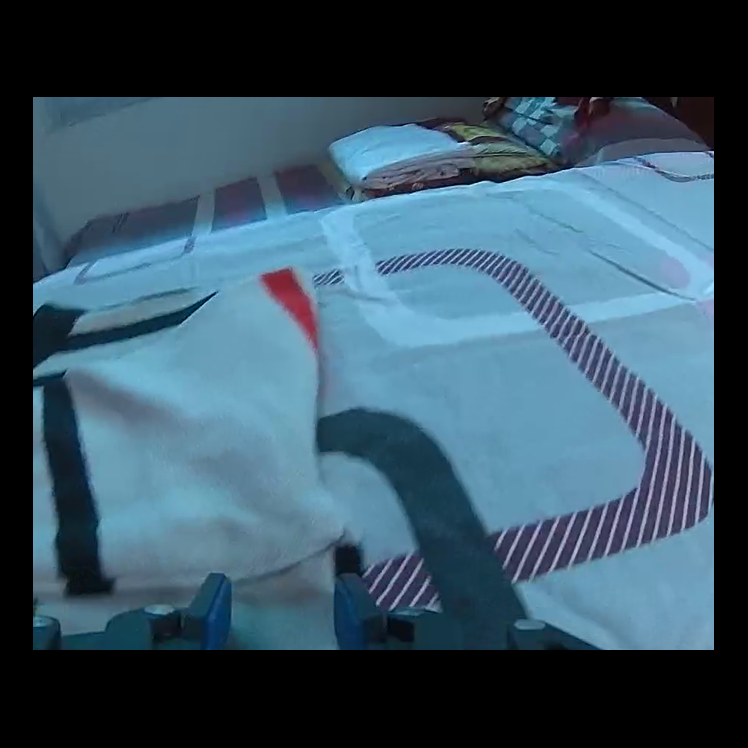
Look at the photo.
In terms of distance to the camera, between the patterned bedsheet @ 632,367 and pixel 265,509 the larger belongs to the patterned bedsheet @ 632,367.
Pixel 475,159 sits 1.237 m from the camera.
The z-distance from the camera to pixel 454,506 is 0.187 m.
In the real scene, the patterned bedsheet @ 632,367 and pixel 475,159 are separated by 1.118 m, point to point.
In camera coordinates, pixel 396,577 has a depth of 0.165 m.
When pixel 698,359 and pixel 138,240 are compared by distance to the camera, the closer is pixel 698,359.
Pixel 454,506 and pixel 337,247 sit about 0.252 m from each other.
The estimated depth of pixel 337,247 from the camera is 0.393 m.
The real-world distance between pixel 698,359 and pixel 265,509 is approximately 0.223 m.
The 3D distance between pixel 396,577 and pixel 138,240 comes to 1.500 m.
